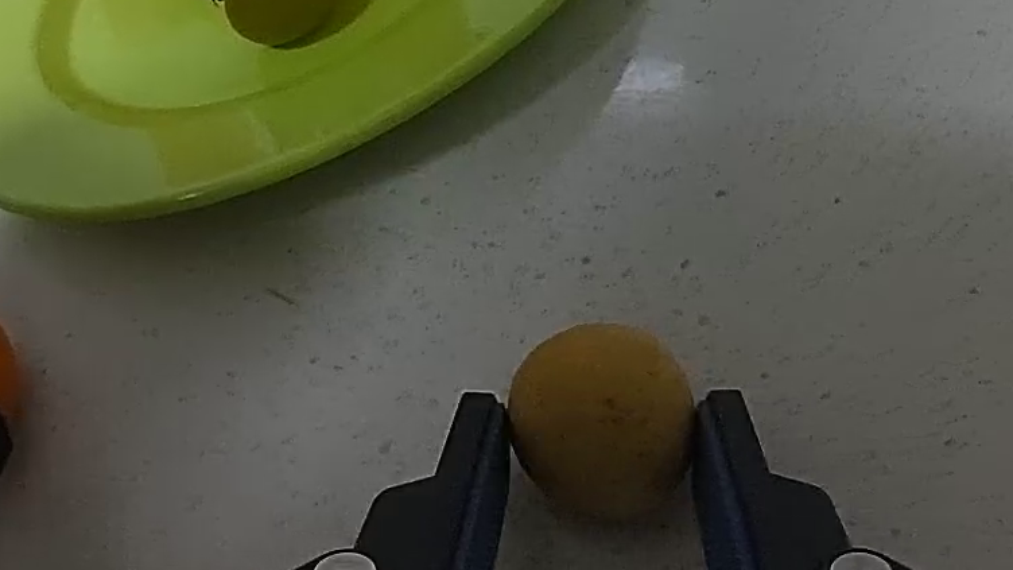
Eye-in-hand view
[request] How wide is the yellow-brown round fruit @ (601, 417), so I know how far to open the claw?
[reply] 2.5 cm
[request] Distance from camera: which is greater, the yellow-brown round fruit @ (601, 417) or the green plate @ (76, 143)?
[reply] the green plate
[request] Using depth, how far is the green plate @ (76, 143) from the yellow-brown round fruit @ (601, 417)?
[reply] 14.4 cm
